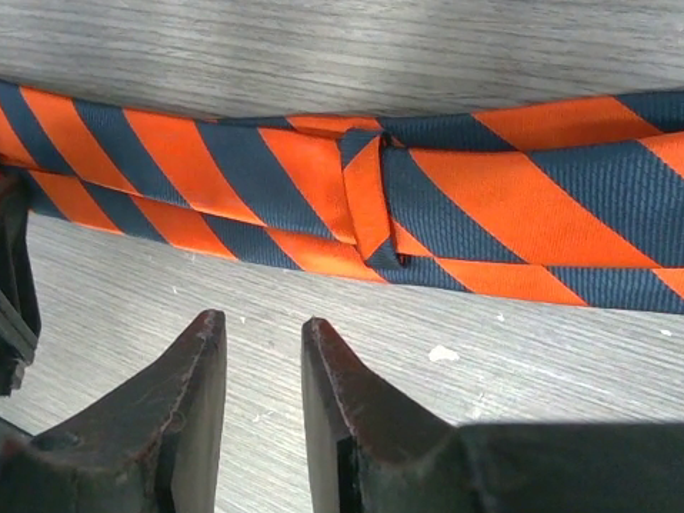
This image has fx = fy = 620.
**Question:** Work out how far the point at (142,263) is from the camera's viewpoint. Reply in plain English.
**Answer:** From the lens, the point at (142,263) is about 26.3 cm away.

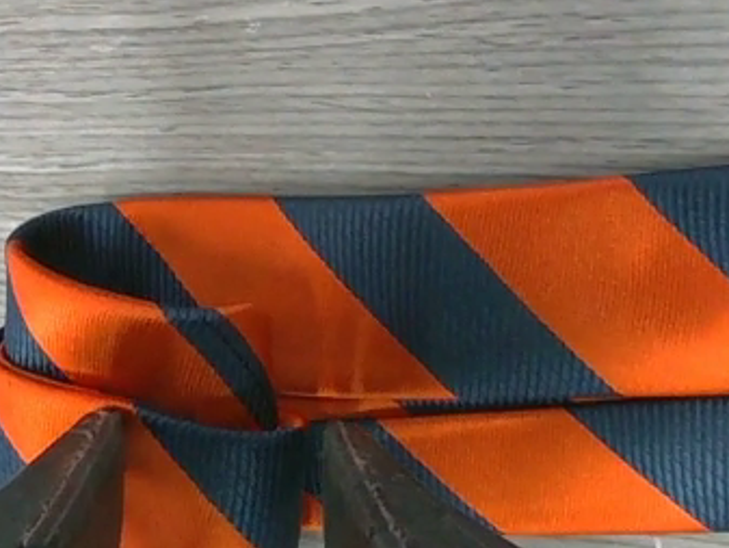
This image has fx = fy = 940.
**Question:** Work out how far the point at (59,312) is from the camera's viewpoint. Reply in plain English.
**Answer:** From the lens, the point at (59,312) is about 14.1 cm away.

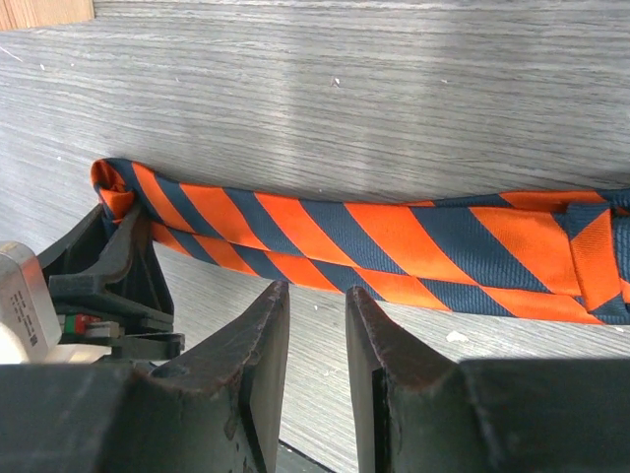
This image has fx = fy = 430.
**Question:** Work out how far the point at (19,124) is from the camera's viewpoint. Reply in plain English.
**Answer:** From the lens, the point at (19,124) is about 34.2 cm away.

